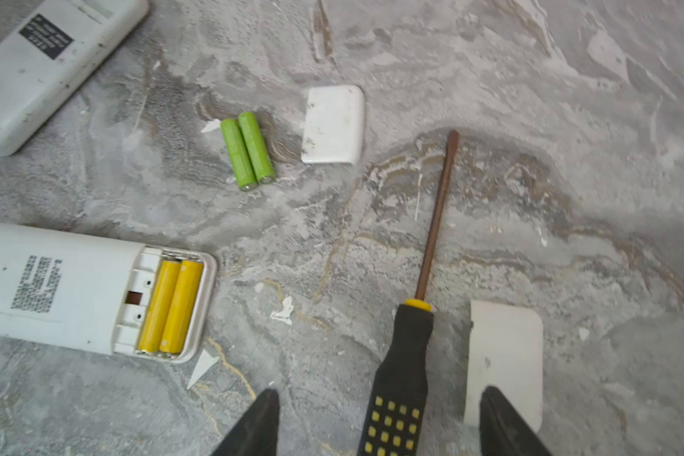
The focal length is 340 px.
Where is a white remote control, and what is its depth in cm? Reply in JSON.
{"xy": [8, 95], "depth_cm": 20.8}
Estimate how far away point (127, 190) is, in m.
0.206
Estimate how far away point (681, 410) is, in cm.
16.2
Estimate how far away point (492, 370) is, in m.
0.160
